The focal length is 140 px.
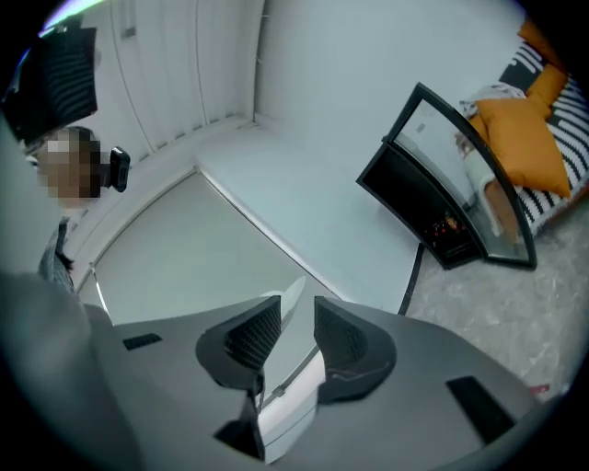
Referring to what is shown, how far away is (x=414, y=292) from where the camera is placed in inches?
36.56

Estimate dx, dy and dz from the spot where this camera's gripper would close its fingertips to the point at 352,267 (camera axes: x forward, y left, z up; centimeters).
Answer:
(84.8, -43.2, -19.1)

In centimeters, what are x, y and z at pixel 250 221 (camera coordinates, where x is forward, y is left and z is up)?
(115.7, 37.2, 10.6)

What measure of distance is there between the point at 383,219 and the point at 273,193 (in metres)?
1.055

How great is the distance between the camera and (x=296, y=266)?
1.091 m

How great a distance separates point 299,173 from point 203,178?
1.031 metres

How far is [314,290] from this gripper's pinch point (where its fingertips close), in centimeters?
96.0

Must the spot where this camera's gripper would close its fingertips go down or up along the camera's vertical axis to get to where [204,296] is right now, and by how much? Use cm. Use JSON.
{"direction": "down", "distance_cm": 41.4}

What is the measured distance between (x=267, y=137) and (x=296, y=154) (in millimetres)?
469

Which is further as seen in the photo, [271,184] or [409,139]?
[271,184]

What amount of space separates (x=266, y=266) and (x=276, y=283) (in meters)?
0.155

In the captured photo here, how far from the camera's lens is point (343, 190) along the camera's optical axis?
127.4cm

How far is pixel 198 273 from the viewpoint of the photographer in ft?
3.066

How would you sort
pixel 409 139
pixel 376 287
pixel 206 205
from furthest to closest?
pixel 206 205
pixel 376 287
pixel 409 139

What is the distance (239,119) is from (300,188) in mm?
1354

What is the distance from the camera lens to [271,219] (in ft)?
3.308

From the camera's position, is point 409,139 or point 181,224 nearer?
point 409,139

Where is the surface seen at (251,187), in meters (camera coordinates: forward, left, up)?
(1.110, 0.357, 0.390)

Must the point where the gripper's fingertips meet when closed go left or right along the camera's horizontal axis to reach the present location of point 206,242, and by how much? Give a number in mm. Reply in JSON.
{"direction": "left", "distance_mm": 719}

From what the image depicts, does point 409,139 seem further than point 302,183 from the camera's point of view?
No

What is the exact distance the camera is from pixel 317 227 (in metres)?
1.045

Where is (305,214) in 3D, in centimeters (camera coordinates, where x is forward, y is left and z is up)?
(107.7, -8.4, 14.7)

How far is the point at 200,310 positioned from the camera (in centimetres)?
83.2

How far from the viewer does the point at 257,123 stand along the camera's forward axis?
159.2 centimetres

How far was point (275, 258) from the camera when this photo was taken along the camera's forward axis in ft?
3.567

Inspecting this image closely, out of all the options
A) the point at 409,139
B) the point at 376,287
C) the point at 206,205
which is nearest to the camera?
the point at 409,139

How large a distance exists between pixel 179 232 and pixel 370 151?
1846 mm
